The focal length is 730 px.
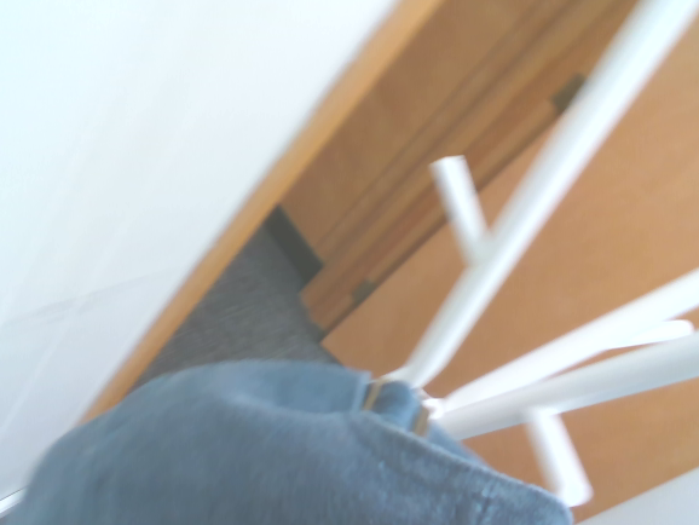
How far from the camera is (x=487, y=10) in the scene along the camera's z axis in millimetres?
1972

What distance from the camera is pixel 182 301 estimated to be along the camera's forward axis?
3.429ft

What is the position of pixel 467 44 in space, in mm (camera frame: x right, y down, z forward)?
(324, -601, 2022)

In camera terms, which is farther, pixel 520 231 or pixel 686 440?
pixel 686 440

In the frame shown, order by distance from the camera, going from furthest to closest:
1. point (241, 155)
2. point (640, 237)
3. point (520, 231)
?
point (640, 237), point (241, 155), point (520, 231)

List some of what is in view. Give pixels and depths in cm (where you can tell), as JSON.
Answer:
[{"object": "stand", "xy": [523, 212], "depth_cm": 41.6}, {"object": "cap", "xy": [267, 460]}]

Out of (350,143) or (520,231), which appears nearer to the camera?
(520,231)

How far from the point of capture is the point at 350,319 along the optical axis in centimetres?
231.1

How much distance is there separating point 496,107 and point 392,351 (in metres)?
0.802

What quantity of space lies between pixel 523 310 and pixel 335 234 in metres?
0.675

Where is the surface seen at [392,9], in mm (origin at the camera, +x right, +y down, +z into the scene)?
(44, -262, 761)

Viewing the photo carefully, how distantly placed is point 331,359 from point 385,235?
1.484 ft

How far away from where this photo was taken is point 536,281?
2.049 metres

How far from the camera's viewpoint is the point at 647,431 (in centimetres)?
195.5

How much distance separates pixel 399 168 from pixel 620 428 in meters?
0.958

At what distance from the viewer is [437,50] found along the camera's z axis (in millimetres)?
2082

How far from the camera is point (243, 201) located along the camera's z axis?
0.906 m

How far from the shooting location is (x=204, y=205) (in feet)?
2.736
